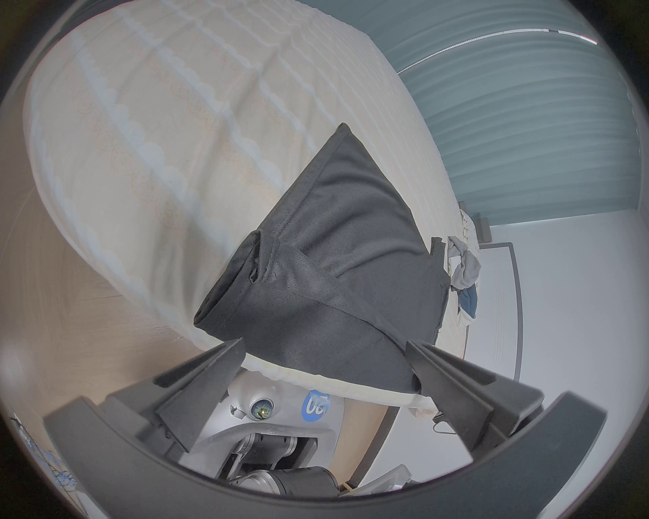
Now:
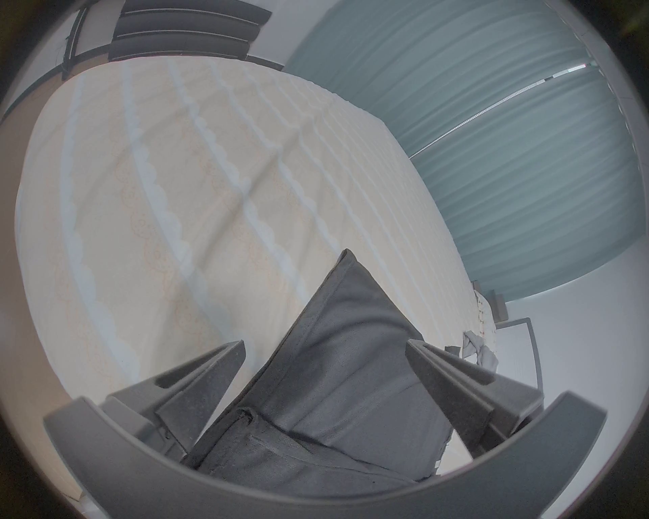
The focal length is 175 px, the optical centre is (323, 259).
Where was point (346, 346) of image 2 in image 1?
[350, 191]
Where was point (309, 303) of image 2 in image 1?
[317, 154]
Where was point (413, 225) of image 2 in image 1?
[400, 127]
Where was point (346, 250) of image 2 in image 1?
[342, 124]
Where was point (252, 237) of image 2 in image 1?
[267, 103]
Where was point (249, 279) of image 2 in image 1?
[270, 130]
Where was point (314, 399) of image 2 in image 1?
[331, 226]
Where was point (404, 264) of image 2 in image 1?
[391, 153]
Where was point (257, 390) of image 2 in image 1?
[286, 208]
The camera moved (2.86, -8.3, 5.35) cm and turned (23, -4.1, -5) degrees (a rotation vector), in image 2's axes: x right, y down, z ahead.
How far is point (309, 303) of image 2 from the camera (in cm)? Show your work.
Match in image 1: (317, 154)
Lens distortion: too large to triangulate
Estimated depth ≈ 16.8 cm
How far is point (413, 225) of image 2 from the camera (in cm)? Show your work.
Match in image 1: (400, 127)
Lens distortion: too large to triangulate
Estimated depth ≈ 47.2 cm
